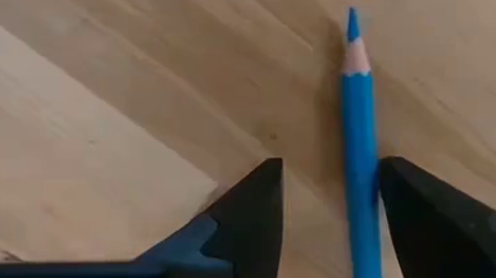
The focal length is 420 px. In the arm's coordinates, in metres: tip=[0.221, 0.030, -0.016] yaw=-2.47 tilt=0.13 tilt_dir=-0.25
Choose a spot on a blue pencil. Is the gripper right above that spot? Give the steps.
Blue pencil: at (360, 167)
Where the gripper would land: (339, 174)
Gap right in the image ≈ 0.005 m
Gap up in the image ≈ 0.004 m
Image right, in the arm's axes = (cos(yaw), sin(yaw)) = (cos(-2.47), sin(-2.47)) = (-0.783, -0.622)
Image up, in the arm's axes = (-sin(yaw), cos(yaw)) = (0.622, -0.783)
Move = gap right × image right + gap up × image up = 0.005 × (-0.783, -0.622) + 0.004 × (0.622, -0.783) = (-0.001, -0.006) m
Target = tip + move = (0.221, 0.030) + (-0.001, -0.006) = (0.220, 0.024) m
Distance to move = √((-0.001)² + (-0.006)²) = 0.006 m
Lined up (within 0.02 m)? 0.006 < 0.02, so yes
